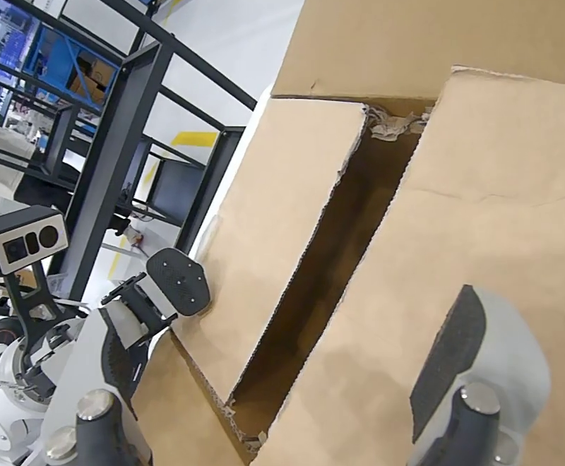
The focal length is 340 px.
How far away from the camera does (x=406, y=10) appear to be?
21.3cm

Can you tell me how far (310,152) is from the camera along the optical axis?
0.252 metres

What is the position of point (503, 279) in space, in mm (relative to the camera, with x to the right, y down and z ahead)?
(89, 19, 133)

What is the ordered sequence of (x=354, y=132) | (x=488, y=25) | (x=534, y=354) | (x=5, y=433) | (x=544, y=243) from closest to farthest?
(x=534, y=354), (x=544, y=243), (x=488, y=25), (x=354, y=132), (x=5, y=433)

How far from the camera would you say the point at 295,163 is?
10.29 inches

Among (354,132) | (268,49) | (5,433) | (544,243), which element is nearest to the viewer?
(544,243)

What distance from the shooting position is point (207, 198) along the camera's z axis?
3.891ft

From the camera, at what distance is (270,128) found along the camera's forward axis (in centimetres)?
29.7

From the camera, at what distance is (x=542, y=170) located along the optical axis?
13.5cm

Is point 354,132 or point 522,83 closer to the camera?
point 522,83

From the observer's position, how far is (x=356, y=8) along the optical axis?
0.248m

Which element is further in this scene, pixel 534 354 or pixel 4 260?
pixel 4 260

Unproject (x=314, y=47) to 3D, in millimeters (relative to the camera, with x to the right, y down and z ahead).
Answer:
(23, -139, 272)

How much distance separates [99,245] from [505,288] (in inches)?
31.21

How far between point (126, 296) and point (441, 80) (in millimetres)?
274

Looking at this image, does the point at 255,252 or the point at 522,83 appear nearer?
the point at 522,83

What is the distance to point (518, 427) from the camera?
0.067 m

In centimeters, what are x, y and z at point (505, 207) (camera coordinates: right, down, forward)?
(9.3, -1.0, 14.1)

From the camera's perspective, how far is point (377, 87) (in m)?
0.216

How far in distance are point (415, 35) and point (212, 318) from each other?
24.3 centimetres

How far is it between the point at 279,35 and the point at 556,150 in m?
1.981

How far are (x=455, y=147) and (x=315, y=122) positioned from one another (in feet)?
0.376

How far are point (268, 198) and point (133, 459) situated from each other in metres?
0.220
